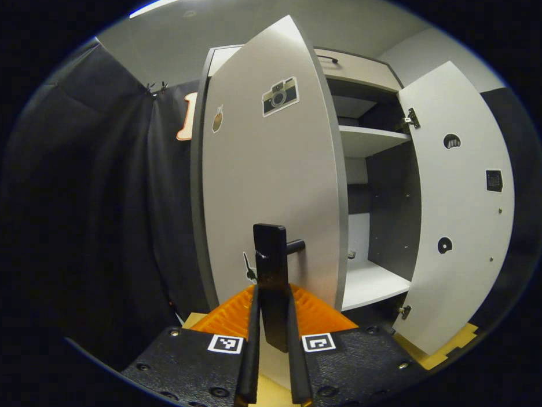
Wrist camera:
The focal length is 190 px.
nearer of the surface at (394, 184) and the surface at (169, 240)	The surface at (394, 184)
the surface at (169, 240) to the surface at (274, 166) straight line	0.740 meters
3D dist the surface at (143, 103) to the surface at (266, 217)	0.921 meters
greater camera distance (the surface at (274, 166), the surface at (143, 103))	The surface at (143, 103)
